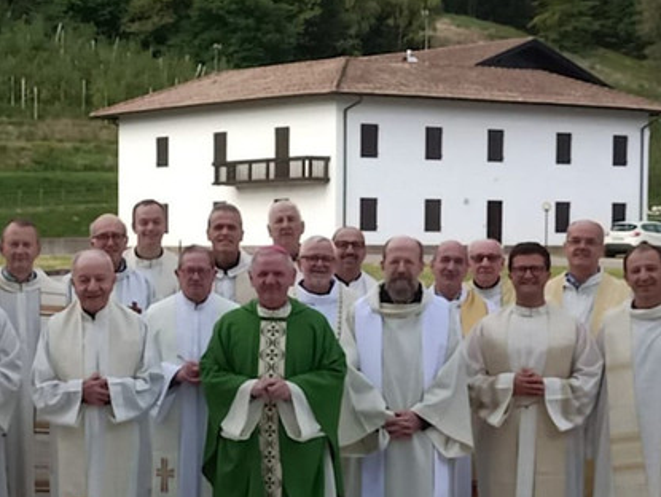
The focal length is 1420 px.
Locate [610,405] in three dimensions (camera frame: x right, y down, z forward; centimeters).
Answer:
(142, 80, 730)

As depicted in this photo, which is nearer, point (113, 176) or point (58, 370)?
point (58, 370)

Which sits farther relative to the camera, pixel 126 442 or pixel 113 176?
pixel 113 176

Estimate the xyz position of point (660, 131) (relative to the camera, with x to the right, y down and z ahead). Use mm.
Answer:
(16751, -5946, 73868)

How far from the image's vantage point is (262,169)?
44.9 meters

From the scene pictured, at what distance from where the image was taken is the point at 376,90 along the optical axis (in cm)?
4350

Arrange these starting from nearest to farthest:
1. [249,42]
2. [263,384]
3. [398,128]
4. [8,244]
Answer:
[263,384]
[8,244]
[398,128]
[249,42]

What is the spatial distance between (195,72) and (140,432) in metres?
64.0

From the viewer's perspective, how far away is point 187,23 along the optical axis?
252 ft

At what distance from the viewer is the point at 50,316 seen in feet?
26.8

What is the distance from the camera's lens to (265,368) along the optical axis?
22.9 ft

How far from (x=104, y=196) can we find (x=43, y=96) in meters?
15.1

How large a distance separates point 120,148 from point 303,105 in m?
8.71

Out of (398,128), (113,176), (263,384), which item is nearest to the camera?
(263,384)

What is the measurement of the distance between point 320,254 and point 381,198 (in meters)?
36.5

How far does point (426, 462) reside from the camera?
728 centimetres

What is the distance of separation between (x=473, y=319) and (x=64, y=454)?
2769 millimetres

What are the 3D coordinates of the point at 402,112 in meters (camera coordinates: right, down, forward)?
(2.20, -4.21, 44.35)

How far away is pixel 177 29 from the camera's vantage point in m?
77.7

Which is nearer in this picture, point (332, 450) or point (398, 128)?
point (332, 450)

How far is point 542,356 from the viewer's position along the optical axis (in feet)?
24.1

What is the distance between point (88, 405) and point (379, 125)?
122 ft

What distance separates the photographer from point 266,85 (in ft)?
149
